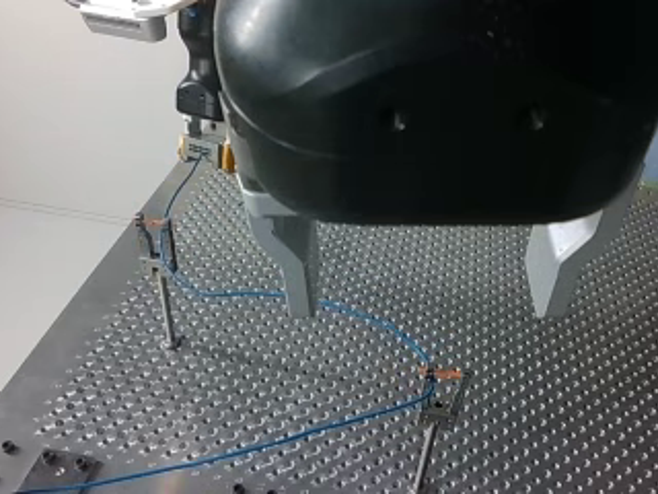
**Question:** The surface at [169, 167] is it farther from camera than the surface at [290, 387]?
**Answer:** Yep.

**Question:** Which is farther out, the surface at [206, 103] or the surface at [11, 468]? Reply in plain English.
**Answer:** That's the surface at [206, 103].

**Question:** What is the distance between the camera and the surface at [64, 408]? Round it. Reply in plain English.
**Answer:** About 0.62 m.

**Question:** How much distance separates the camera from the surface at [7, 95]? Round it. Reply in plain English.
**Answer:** Roughly 1.75 m.

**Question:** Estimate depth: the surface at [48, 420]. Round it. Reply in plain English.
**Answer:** 0.61 m.

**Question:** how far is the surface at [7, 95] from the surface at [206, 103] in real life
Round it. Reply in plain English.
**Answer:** I'd say 1.34 m.

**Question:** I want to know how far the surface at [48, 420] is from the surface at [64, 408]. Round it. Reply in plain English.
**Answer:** They're about 0.02 m apart.

